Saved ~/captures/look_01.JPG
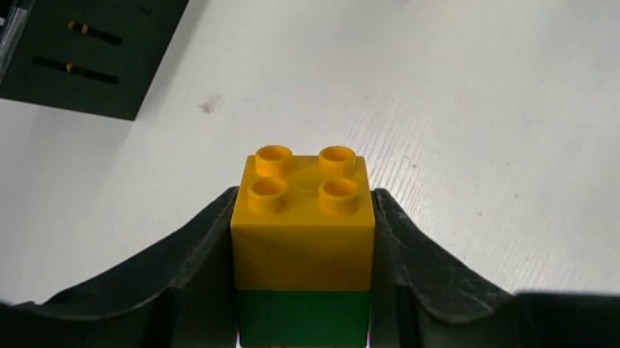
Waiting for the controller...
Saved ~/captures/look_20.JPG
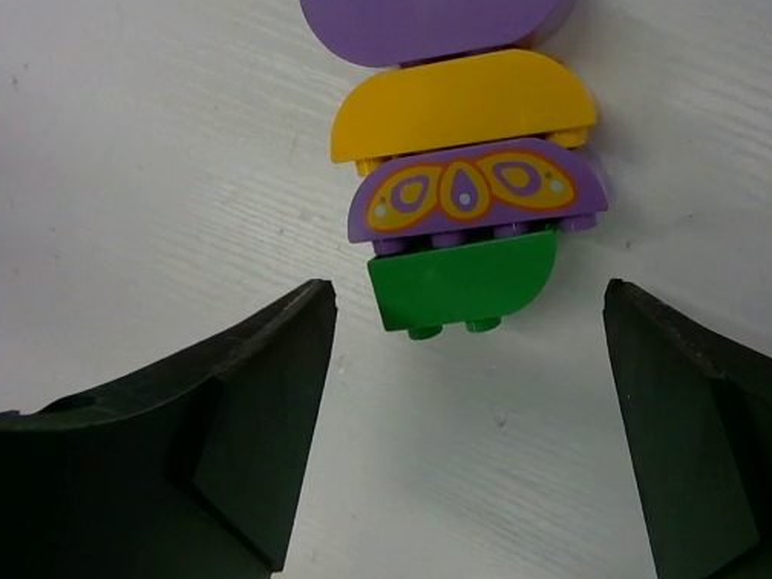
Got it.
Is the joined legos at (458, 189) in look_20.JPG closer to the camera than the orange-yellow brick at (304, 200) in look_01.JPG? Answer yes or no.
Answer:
no
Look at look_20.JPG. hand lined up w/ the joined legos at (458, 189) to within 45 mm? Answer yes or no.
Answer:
yes
